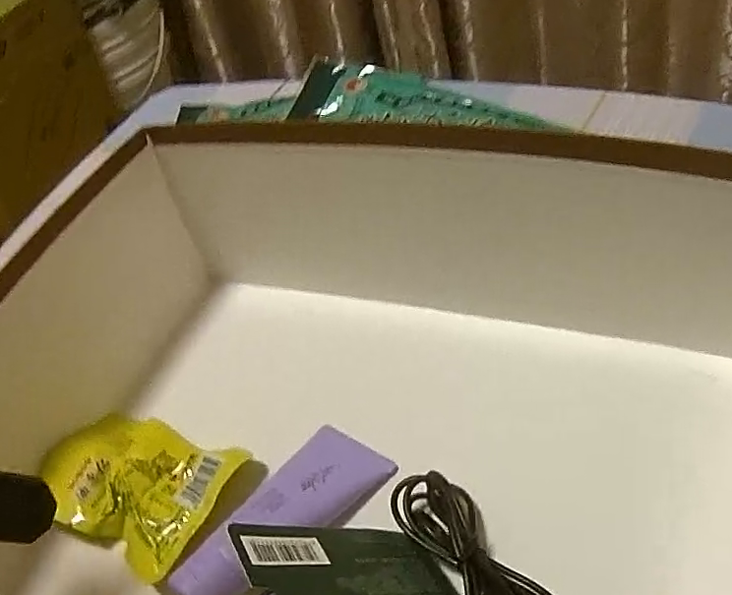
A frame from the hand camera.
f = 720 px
What's the depth of the purple tube at <318, 479> in this frame?
(A) 7 cm (B) 15 cm (C) 32 cm
(C)
Looking from the camera, how much further away is the spot at pixel <349, 394> than the large open box at <475, 145>?
(A) 9 cm (B) 6 cm (C) 16 cm (D) 26 cm
(B)
Between the yellow snack packet at <141, 489> and the spot at pixel <706, 46>, which is nearer the lens?
(A) the yellow snack packet at <141, 489> (B) the spot at pixel <706, 46>
(A)
